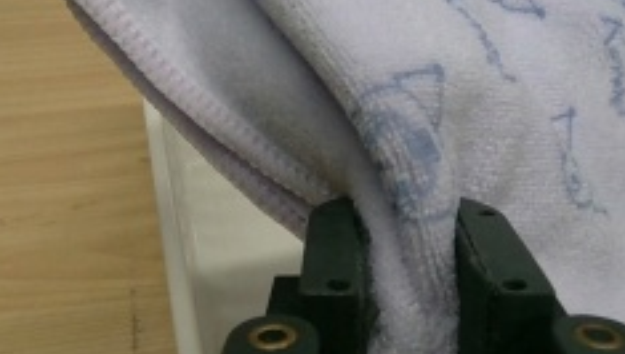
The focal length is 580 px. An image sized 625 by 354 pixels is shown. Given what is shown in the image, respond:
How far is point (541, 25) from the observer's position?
0.462ft

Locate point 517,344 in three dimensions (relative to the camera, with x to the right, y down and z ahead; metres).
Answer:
(0.027, 0.022, 0.074)

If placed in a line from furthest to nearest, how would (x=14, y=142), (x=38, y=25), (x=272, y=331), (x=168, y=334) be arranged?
(x=38, y=25) > (x=14, y=142) > (x=168, y=334) > (x=272, y=331)

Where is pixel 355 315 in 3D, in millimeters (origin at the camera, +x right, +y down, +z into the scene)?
(6, 18, 74)

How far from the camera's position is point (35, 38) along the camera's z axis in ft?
1.210

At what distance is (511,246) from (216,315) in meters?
0.178

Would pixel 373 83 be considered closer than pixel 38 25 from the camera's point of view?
Yes

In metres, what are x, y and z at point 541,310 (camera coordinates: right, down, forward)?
(0.030, 0.017, 0.072)

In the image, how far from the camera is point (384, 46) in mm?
95

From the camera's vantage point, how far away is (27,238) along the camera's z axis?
0.867 feet

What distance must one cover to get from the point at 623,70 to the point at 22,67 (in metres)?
0.322

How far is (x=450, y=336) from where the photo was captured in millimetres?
89

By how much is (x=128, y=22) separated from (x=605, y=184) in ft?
0.363

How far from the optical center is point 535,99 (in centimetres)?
12.5

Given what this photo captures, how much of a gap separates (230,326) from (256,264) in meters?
0.033

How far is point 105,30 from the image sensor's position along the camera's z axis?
0.101 m

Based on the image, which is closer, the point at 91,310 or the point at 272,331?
the point at 272,331

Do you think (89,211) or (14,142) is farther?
(14,142)

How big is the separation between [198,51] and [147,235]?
0.613ft

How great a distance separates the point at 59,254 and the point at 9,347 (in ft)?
0.151

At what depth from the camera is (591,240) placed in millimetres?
128

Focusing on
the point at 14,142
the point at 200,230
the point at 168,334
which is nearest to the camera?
the point at 168,334

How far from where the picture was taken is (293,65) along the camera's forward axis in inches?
3.82
